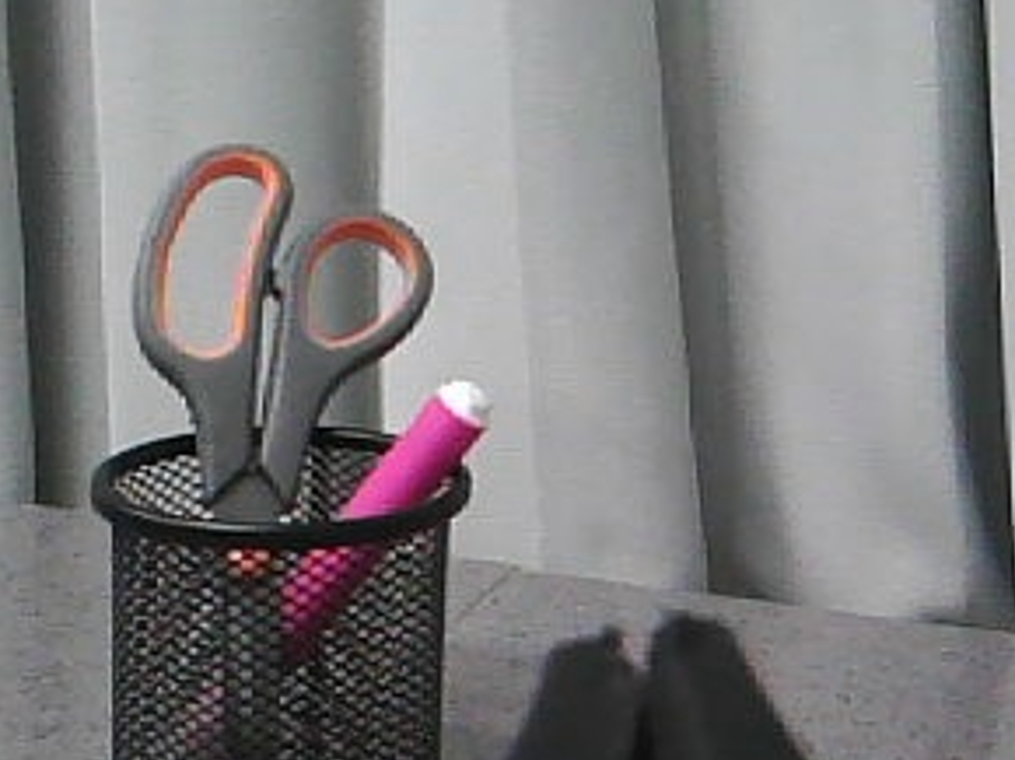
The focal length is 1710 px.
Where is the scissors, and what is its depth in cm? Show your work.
Position in the image: (250, 460)
Endpoints: (142, 256), (336, 388)
Apparent span = √((336 − 142)² + (388 − 256)²) = 235 px
Real span ≈ 6.2 cm
Distance from the camera = focal length × real span ÷ apparent span = 1710 × 6.2 ÷ 235 = 45.1 cm
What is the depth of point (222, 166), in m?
0.474
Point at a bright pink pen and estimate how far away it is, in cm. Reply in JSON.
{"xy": [418, 460], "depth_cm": 42.7}
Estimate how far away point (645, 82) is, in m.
0.625
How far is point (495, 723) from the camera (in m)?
0.513
